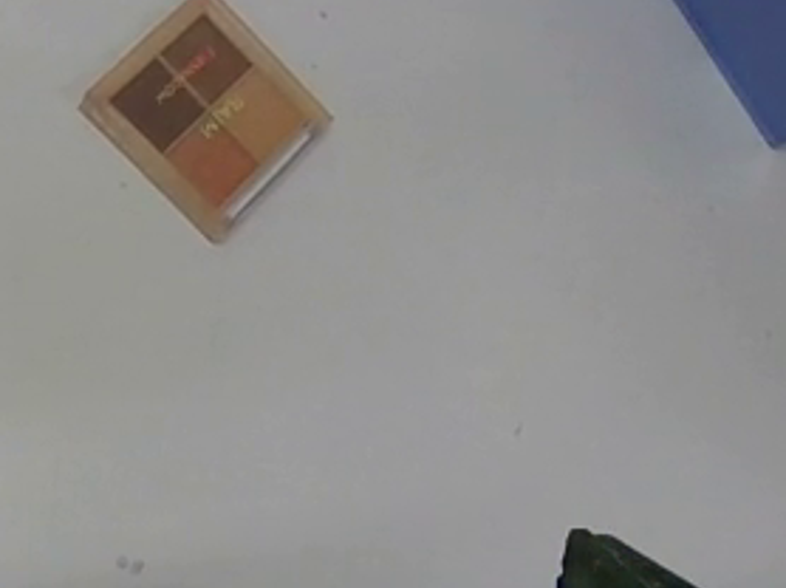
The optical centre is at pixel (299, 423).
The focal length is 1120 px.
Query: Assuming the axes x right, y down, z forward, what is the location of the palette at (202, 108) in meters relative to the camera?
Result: -0.035, -0.112, 0.396
